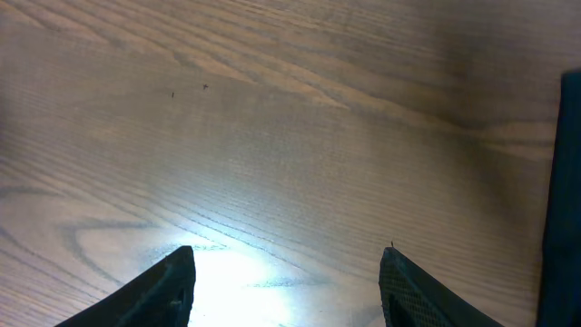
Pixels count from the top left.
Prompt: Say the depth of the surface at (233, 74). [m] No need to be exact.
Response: 0.33 m.

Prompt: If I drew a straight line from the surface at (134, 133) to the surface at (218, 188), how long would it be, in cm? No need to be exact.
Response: Somewhere around 12 cm.

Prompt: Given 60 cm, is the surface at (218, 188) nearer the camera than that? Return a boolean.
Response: True

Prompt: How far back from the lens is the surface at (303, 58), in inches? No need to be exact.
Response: It's 13 in away.

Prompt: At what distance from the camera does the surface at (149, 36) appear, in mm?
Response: Around 340 mm.

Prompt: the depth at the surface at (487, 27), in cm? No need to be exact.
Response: The depth is 31 cm.

